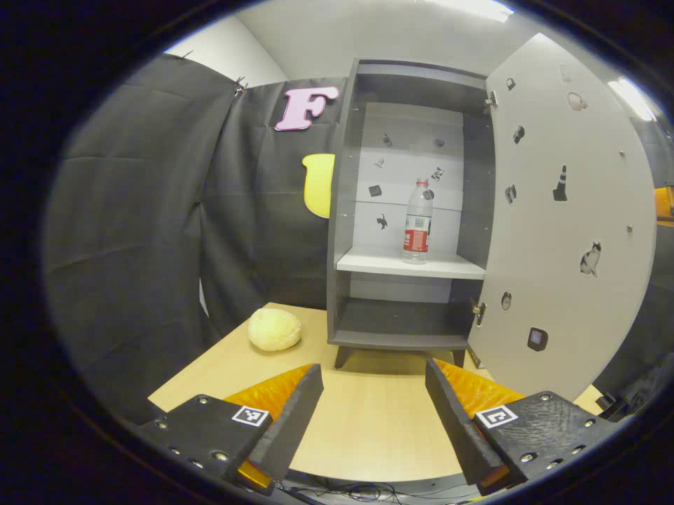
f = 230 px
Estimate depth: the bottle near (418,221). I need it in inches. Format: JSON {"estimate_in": 19.5}
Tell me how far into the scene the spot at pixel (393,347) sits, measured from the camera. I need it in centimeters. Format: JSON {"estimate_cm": 47.9}
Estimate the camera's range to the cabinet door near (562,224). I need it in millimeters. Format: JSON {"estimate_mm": 180}
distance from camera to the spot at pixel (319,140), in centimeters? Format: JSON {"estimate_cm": 87.7}
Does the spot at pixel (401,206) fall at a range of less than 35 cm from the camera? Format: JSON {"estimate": false}
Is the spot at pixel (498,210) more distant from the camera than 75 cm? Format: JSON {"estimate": false}
